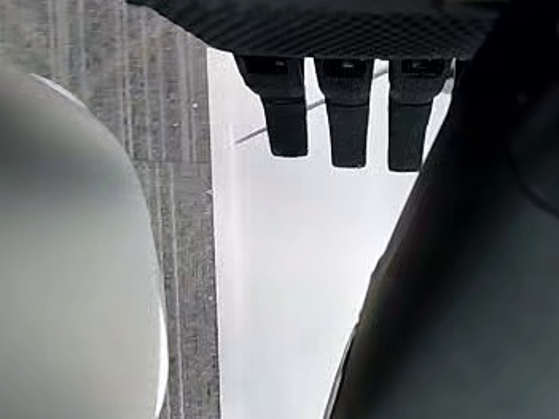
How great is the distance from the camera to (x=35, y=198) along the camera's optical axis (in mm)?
151

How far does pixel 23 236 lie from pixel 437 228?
13.1 cm

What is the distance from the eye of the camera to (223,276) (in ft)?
2.035

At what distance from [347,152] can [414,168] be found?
0.025 m

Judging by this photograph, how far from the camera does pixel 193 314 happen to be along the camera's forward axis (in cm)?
65.4

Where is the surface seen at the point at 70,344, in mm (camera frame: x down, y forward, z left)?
(37, 145, 55)

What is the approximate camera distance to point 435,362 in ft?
0.159

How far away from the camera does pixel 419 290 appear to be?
4.6 cm

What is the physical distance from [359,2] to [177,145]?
24.10 inches

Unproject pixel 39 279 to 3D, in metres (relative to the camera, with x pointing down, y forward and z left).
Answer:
(0.019, 0.144, 0.063)

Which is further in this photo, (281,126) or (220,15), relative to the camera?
(281,126)

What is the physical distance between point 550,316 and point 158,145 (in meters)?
0.632

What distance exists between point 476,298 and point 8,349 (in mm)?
126

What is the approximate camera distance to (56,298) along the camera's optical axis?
14.5 cm

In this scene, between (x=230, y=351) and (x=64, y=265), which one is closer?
(x=64, y=265)

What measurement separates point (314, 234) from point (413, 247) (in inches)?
12.16

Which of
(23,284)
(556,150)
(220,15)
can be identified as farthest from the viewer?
(23,284)

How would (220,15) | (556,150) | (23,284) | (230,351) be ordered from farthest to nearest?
(230,351), (23,284), (220,15), (556,150)

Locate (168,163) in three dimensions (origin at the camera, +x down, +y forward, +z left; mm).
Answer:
(-60, 645, 138)

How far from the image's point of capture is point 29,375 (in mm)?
135

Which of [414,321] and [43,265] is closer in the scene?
[414,321]

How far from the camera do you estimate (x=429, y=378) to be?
0.164ft

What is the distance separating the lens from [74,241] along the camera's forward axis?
0.155 metres
